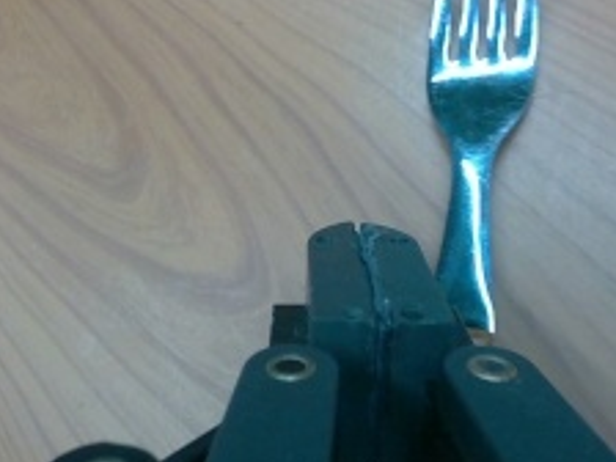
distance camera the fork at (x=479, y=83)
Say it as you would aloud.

Fourteen centimetres.

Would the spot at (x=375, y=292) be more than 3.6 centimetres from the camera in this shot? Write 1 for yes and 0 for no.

1

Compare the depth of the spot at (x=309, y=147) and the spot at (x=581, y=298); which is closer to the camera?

The spot at (x=581, y=298).

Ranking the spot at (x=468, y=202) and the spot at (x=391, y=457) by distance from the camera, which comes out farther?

The spot at (x=468, y=202).

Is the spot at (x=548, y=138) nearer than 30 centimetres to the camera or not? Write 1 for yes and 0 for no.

1

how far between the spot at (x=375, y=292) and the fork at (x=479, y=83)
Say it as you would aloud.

Eight centimetres.

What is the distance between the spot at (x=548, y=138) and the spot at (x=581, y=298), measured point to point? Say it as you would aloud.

Four centimetres.

